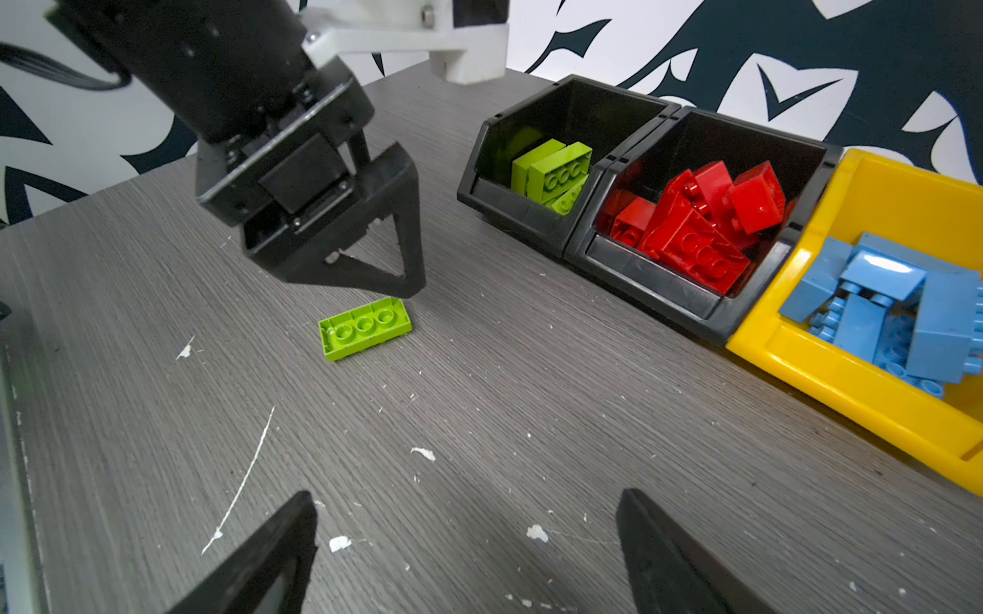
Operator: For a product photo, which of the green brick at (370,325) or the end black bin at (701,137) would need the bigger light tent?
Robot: The end black bin
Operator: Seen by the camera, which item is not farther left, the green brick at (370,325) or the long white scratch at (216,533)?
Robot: The green brick
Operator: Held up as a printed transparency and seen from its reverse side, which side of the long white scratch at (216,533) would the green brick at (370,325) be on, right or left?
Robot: Left
